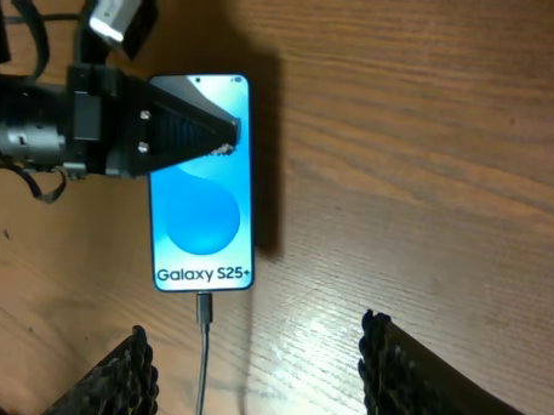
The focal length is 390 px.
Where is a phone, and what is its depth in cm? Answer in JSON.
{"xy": [198, 188], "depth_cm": 27.9}
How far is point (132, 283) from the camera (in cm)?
39.1
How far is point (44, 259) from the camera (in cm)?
45.1
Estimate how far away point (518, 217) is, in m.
0.244
